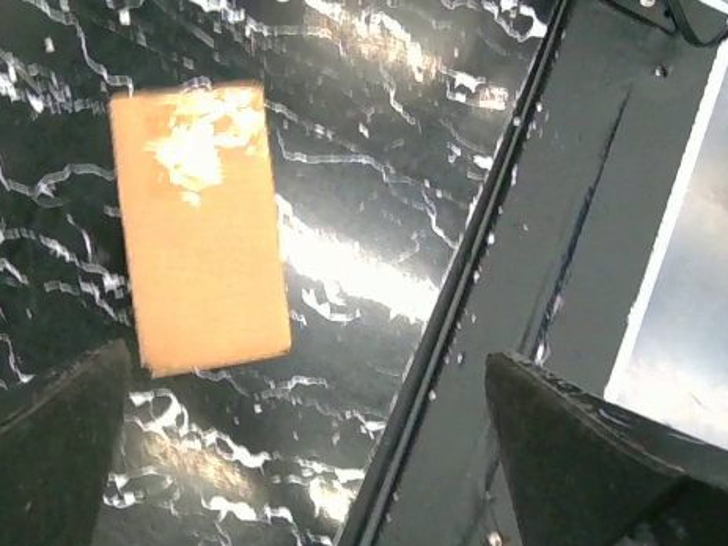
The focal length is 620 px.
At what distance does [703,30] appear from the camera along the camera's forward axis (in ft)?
1.545

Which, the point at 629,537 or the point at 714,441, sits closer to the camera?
the point at 629,537

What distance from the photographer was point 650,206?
0.457 meters

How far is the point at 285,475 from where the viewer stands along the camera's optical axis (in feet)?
1.266

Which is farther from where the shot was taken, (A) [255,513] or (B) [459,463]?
(B) [459,463]

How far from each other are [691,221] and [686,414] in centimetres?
14.1

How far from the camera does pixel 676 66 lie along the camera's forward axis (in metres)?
0.467

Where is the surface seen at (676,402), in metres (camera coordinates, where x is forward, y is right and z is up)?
(0.457, 0.226, -0.094)

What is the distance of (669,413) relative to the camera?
45.5 cm

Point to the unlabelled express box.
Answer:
(198, 228)

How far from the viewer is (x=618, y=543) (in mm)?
93

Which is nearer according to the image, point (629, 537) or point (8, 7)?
point (629, 537)

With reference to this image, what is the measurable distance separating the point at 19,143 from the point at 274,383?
21.3 centimetres

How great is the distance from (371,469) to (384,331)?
0.091 m

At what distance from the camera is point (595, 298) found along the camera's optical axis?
443mm

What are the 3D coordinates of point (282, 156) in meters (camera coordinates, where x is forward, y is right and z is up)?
(0.394, -0.053, 0.075)

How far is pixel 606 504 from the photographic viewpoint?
0.094m

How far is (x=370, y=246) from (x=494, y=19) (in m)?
0.183
